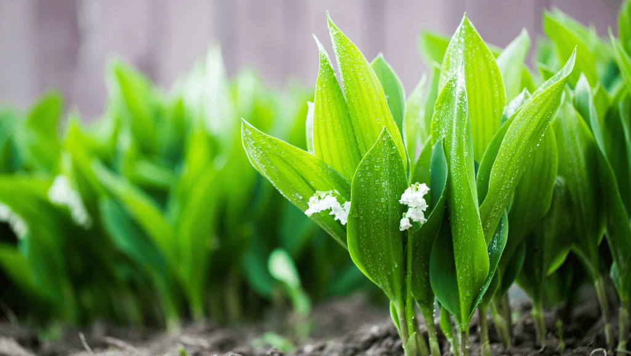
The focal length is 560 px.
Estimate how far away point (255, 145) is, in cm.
35.1
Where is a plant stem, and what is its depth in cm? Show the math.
Position in the image: (604, 309)
Edge pixels: (599, 276), (610, 351)
Size in pixels = sqrt((610 - 599)**2 + (351 - 276)**2) = 76 px
Actual size ~ 5.8 cm
Depth = focal length * actual size / size in pixels = 560 * 5.8 / 76 = 42.7 cm
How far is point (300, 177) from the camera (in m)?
0.355
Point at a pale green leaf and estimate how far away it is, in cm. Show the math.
Position in the image: (520, 146)
Edge pixels: (484, 236), (573, 55)
Size in pixels = sqrt((573 - 484)**2 + (236 - 55)**2) = 202 px
Actual size ~ 12.0 cm
Depth = focal length * actual size / size in pixels = 560 * 12.0 / 202 = 33.3 cm
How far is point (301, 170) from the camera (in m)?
0.353
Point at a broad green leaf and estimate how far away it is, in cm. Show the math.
Position in the image: (462, 191)
Edge pixels: (450, 77), (468, 319)
Size in pixels = sqrt((468 - 450)**2 + (319 - 77)**2) = 243 px
Actual size ~ 14.6 cm
Depth = focal length * actual size / size in pixels = 560 * 14.6 / 243 = 33.6 cm
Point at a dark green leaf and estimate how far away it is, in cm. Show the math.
Position in the image: (379, 217)
Edge pixels: (383, 130), (392, 300)
Size in pixels = sqrt((392 - 383)**2 + (300 - 130)**2) = 170 px
Actual size ~ 10.4 cm
Depth = focal length * actual size / size in pixels = 560 * 10.4 / 170 = 34.3 cm
